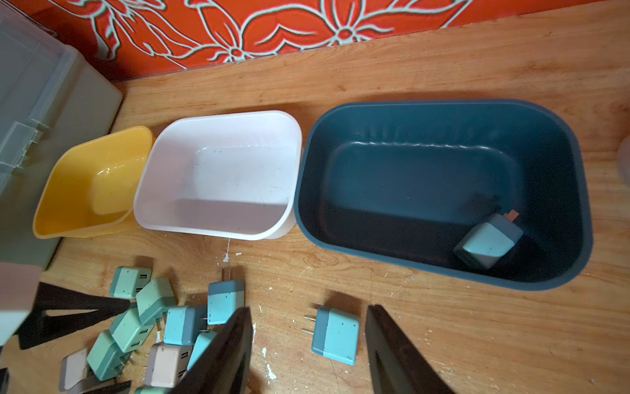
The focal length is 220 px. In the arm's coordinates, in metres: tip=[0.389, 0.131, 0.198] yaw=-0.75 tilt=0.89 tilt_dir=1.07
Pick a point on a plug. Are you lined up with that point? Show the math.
Plug: pixel (335, 334)
Where the gripper would land if lowered straight down: (354, 301)
Error right in the image ≈ -0.018 m
Error up in the image ≈ -0.029 m
Image right, in the arm's axes = (cos(yaw), sin(yaw)) = (cos(-0.75), sin(-0.75)) = (0.732, -0.682)
Image up, in the arm's axes = (-sin(yaw), cos(yaw)) = (0.682, 0.732)
Move = error right * image right + error up * image up = -0.018 * (0.732, -0.682) + (-0.029) * (0.682, 0.732) = (-0.033, -0.009) m
New position = tip + move = (0.389, 0.131) + (-0.033, -0.009) = (0.356, 0.122) m
Length of the move = sqrt((-0.033)^2 + (-0.009)^2) = 0.034 m
Lined up (within 0.02 m)? 0.034 >= 0.02, so no
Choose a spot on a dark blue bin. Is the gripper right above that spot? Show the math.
Dark blue bin: pixel (408, 170)
Where the gripper would land if lowered straight down: (354, 301)
Error right in the image ≈ 0.079 m
Error up in the image ≈ 0.144 m
Image right, in the arm's axes = (cos(yaw), sin(yaw)) = (cos(-0.75), sin(-0.75)) = (0.732, -0.682)
Image up, in the arm's axes = (-sin(yaw), cos(yaw)) = (0.682, 0.732)
Move = error right * image right + error up * image up = 0.079 * (0.732, -0.682) + 0.144 * (0.682, 0.732) = (0.156, 0.052) m
New position = tip + move = (0.389, 0.131) + (0.156, 0.052) = (0.545, 0.183) m
Length of the move = sqrt(0.156^2 + 0.052^2) = 0.164 m
Lined up (within 0.02 m)? 0.164 >= 0.02, so no
